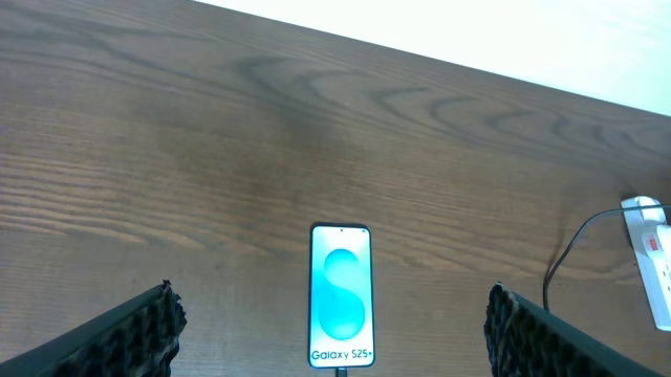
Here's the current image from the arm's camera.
What's the left-right separation from the fingertips to the phone located at column 341, row 324? I need it in cm. Digits only. Use signs: + is right.
0.4
Along the gripper's pointing direction, how far is the fingertip plane from the phone located at column 341, row 324? I need it in cm. Digits only.
20.9
